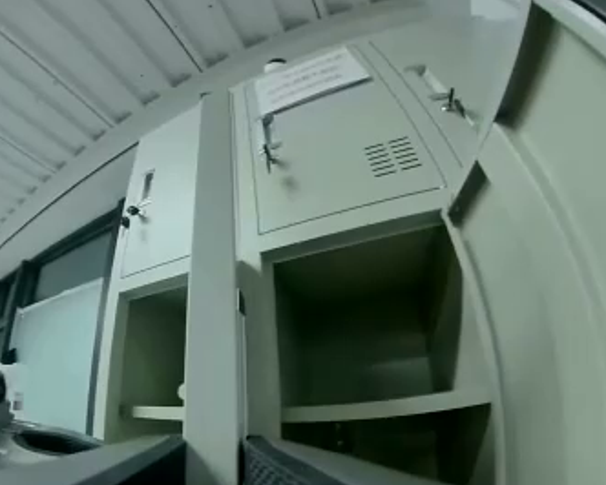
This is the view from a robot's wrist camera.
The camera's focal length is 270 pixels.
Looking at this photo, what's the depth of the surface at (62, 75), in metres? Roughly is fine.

about 1.17 m

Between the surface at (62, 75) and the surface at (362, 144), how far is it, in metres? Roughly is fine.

about 1.85 m

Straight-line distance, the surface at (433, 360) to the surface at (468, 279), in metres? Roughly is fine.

about 0.36 m

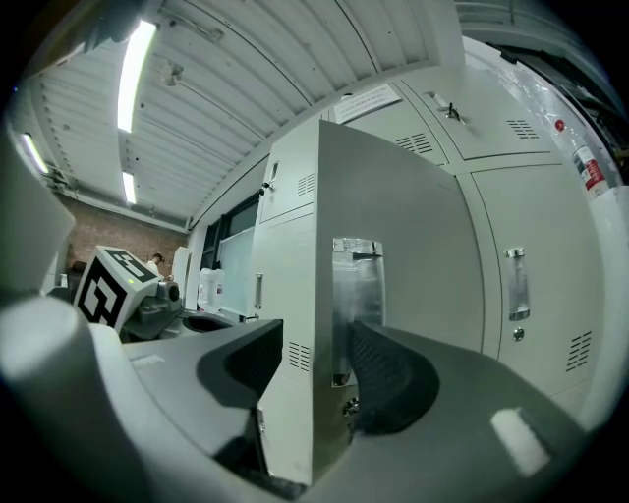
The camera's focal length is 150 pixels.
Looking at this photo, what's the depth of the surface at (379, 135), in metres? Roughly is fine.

about 0.30 m

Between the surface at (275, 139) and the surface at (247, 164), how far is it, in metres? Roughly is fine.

about 0.61 m

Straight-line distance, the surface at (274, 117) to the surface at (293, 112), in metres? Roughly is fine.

about 0.22 m

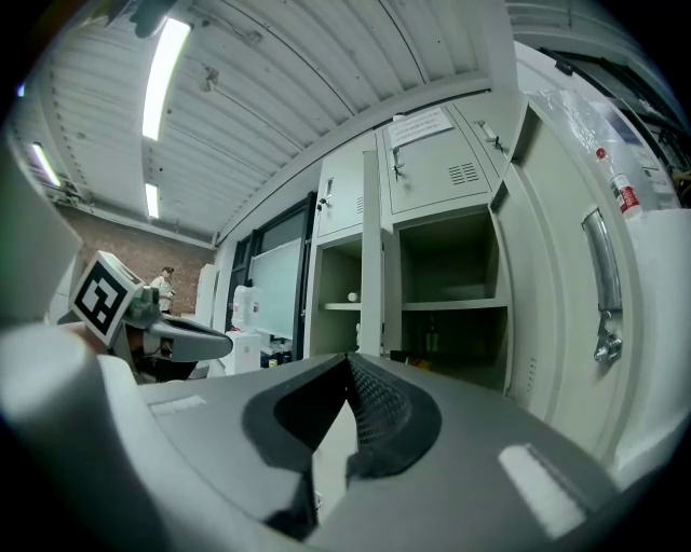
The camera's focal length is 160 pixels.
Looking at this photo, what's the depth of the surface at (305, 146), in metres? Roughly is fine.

about 1.56 m

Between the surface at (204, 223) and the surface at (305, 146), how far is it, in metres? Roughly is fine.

about 3.27 m

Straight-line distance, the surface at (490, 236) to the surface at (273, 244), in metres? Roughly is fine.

about 2.80 m

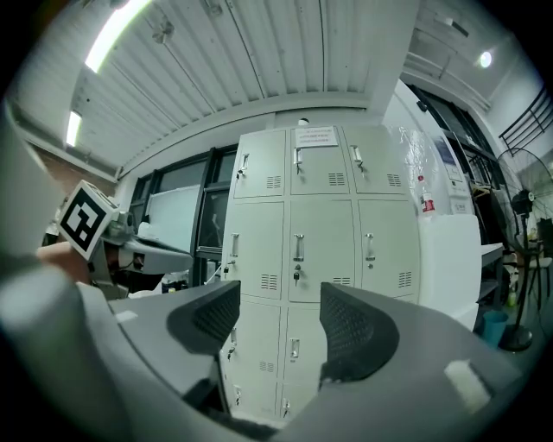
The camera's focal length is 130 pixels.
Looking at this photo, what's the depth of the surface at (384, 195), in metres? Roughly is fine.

about 0.48 m

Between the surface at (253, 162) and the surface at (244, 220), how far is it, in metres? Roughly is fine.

about 0.31 m

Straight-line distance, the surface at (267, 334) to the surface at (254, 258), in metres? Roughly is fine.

about 0.34 m

